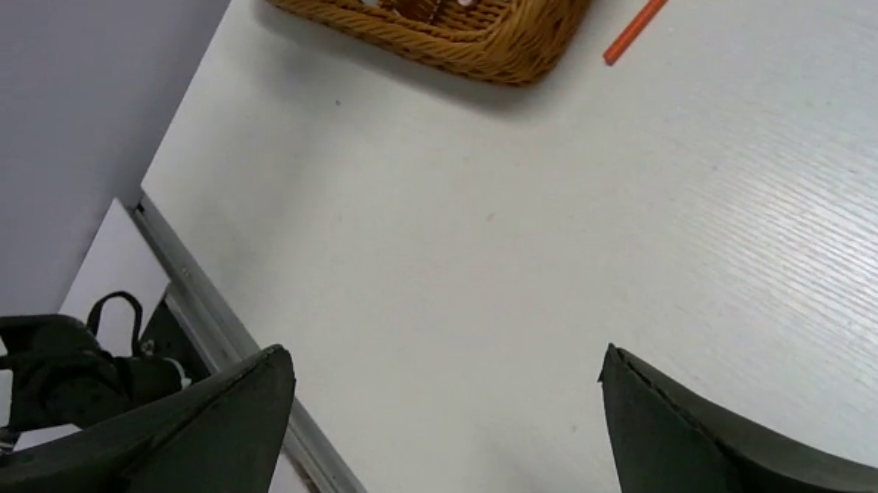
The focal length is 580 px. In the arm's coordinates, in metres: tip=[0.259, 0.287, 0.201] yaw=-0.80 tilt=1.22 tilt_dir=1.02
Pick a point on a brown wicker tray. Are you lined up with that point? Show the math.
Brown wicker tray: pixel (498, 41)
Spot straight below the gripper: (658, 406)
Error right in the image ~ -0.052 m
Error up in the image ~ 0.197 m
Image right, in the arm's axes = (cos(yaw), sin(yaw)) = (cos(-0.80), sin(-0.80)) = (0.697, -0.717)
Image up, in the arm's axes = (-sin(yaw), cos(yaw)) = (0.717, 0.697)
Move = error right * image right + error up * image up = -0.052 * (0.697, -0.717) + 0.197 * (0.717, 0.697) = (0.105, 0.175) m
Goal = tip + move = (0.259, 0.287) + (0.105, 0.175) = (0.364, 0.462) m
Distance to move = sqrt(0.105**2 + 0.175**2) = 0.204 m
Lined up (within 0.02 m)? 0.204 >= 0.02, so no
